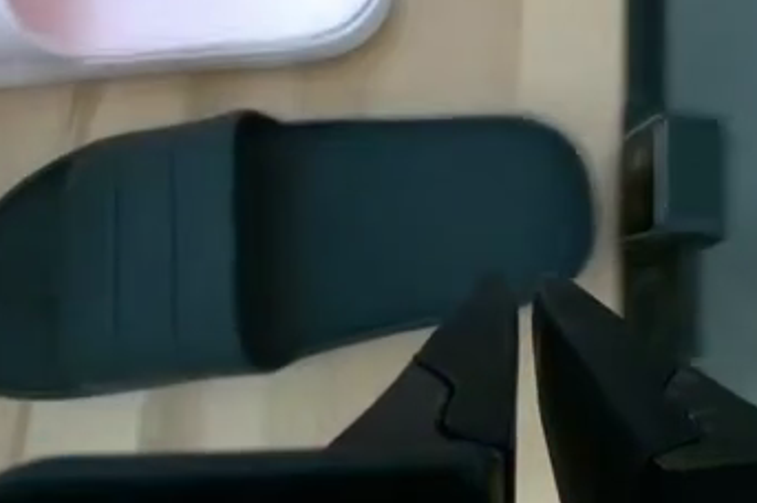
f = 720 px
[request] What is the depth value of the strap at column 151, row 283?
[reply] about 9 in
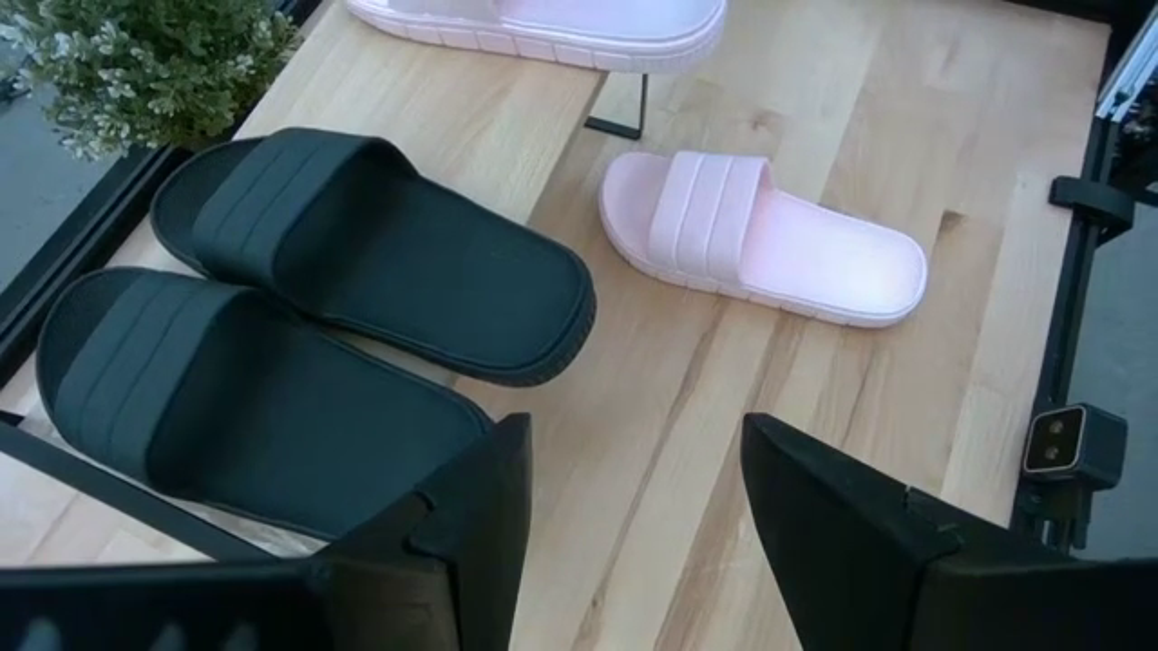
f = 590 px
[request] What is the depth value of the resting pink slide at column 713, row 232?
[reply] about 16 in
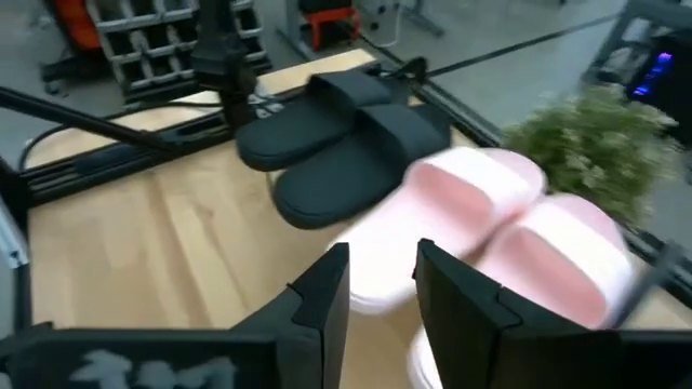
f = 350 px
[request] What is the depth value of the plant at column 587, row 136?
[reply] about 15 in
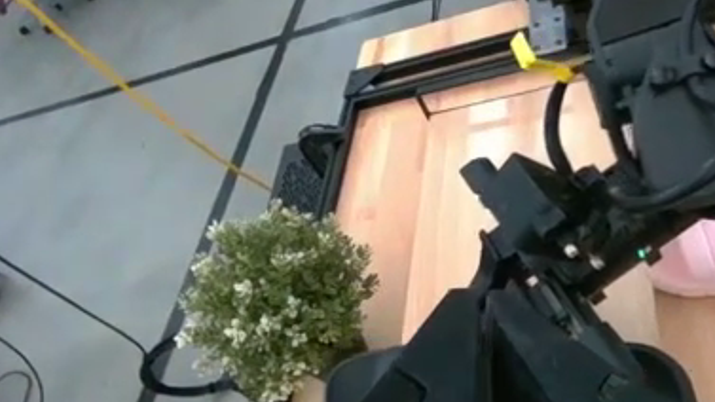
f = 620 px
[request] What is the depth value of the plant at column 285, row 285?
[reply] about 21 in
